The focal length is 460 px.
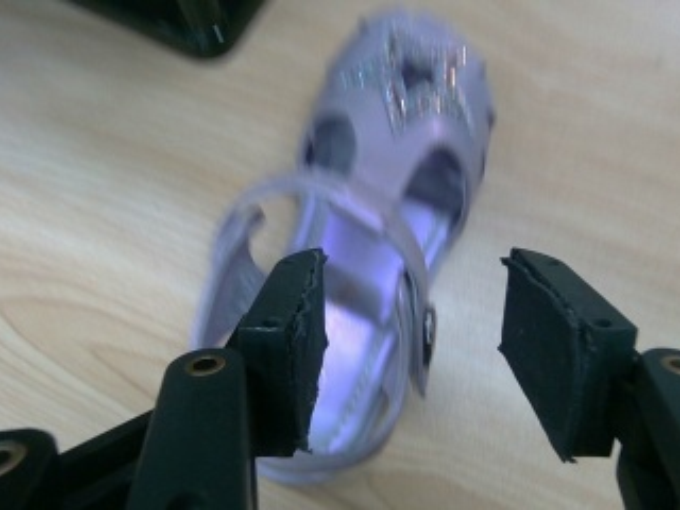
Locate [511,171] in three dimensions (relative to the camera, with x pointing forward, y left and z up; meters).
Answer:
(0.197, -0.075, 0.037)

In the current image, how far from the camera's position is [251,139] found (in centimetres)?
20.1

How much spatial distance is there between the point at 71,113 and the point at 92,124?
0.011 metres

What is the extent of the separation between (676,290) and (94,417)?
0.760 feet

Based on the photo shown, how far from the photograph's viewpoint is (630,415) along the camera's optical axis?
65 mm

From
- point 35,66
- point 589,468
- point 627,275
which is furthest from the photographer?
point 35,66

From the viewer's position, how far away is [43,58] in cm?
21.2

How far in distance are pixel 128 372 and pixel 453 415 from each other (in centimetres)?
12.0

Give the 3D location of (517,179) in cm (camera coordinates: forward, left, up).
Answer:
(19.6, -7.8, 3.3)

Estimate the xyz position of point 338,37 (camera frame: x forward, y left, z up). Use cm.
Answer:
(21.5, 0.0, 10.1)

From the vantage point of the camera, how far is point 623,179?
196mm

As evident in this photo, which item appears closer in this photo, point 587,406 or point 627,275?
point 587,406

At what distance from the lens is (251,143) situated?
0.200m

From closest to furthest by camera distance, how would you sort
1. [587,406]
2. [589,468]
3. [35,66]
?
[587,406]
[589,468]
[35,66]

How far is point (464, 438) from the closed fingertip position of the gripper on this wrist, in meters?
0.086

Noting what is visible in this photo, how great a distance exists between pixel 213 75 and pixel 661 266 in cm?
21.1

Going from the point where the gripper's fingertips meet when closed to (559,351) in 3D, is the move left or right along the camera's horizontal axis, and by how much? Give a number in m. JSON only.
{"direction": "right", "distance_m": 0.018}

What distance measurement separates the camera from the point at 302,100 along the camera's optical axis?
0.206 metres

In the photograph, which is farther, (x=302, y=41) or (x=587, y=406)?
(x=302, y=41)

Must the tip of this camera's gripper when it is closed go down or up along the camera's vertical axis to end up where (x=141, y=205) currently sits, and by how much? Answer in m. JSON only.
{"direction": "up", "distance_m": 0.027}

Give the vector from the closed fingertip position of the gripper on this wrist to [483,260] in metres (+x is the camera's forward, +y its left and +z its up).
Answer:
(0.074, -0.041, 0.004)

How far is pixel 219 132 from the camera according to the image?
20.2 cm

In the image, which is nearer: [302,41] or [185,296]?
[185,296]

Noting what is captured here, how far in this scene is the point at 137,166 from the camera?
19.8 centimetres

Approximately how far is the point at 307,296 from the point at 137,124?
15.6 centimetres

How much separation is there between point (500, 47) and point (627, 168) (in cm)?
8.3

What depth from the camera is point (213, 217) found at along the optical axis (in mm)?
191
